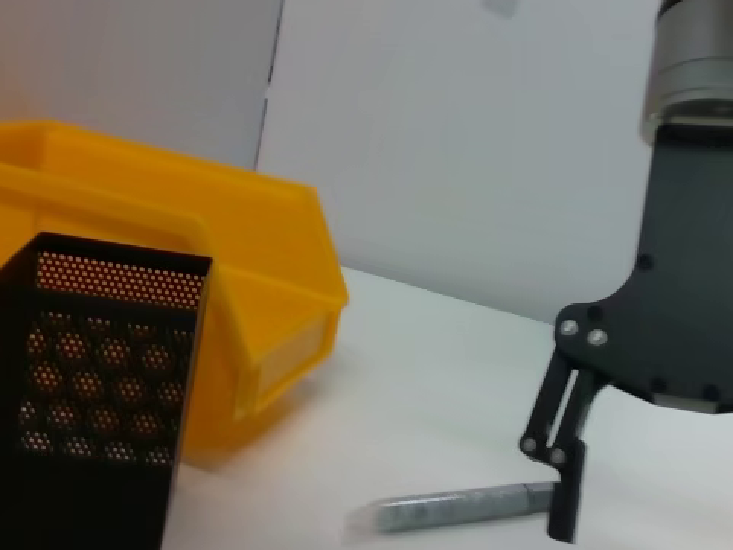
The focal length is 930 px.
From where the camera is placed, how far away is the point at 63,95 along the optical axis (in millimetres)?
605

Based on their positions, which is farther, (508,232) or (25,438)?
(508,232)

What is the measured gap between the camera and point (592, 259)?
834mm

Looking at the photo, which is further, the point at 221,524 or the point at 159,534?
the point at 221,524

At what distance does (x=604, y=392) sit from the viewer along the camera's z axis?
2.207 ft

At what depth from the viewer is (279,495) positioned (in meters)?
0.444

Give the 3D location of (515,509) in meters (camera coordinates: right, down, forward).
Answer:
(0.074, 0.117, 0.463)

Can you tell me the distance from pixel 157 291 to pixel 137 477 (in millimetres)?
85

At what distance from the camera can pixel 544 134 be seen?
0.820 metres

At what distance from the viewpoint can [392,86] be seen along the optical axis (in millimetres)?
844

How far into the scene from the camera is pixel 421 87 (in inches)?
32.99

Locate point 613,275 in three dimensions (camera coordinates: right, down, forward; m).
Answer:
(0.223, 0.000, 0.832)

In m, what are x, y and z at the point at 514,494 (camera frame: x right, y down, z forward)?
(0.074, 0.110, 0.463)

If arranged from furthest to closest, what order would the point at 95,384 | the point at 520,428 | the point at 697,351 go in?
the point at 520,428 > the point at 95,384 > the point at 697,351

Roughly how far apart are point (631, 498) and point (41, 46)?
435 millimetres

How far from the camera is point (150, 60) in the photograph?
0.685 meters

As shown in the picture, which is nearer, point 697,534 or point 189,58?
point 697,534

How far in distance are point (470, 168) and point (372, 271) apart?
0.138m

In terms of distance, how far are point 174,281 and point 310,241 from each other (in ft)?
0.520

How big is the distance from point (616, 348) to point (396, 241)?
1.872ft

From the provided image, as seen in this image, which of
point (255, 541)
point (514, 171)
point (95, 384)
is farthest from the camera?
point (514, 171)

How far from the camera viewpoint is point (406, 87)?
0.841m

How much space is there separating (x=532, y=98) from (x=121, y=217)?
478mm
